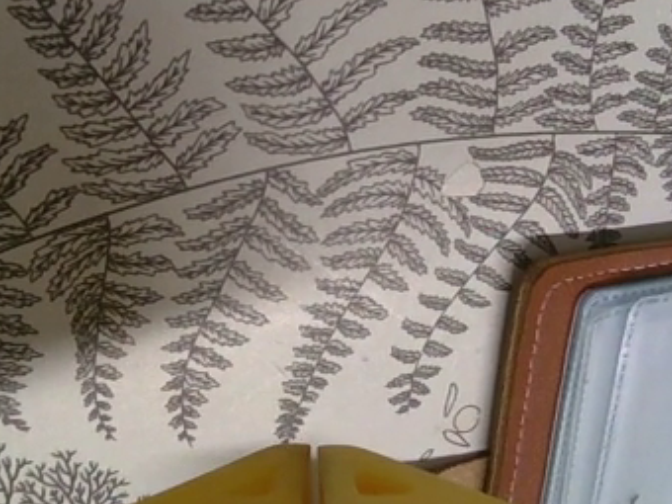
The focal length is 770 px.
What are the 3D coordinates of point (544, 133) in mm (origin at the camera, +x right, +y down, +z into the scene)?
(34, -20, 127)

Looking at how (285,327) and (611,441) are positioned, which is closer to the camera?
(285,327)

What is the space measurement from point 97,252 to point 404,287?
5.0cm

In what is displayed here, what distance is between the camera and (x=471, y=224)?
12.8 centimetres

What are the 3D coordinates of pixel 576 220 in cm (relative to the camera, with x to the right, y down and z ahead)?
(4.2, -0.6, 13.7)

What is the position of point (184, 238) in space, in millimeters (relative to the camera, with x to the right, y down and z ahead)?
(-22, -2, 109)

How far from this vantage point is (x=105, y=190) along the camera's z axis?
4.01 inches

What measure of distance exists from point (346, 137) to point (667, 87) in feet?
0.20

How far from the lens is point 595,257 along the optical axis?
0.449 feet

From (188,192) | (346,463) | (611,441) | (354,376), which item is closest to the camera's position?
(346,463)

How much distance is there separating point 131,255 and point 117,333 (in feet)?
0.04

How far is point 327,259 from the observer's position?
0.12 m

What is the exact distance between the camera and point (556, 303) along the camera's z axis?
0.14 meters

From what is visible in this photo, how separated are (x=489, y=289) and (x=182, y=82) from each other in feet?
0.21

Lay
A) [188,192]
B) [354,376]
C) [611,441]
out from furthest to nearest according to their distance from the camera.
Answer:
[611,441] → [354,376] → [188,192]

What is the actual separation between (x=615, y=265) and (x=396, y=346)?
0.04 metres

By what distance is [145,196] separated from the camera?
0.342ft

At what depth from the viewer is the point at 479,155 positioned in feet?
0.40

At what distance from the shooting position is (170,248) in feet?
0.36

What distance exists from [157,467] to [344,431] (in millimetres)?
32

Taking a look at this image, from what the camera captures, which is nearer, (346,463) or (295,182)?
(346,463)

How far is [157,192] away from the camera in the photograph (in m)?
0.10

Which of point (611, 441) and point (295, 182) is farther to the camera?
point (611, 441)
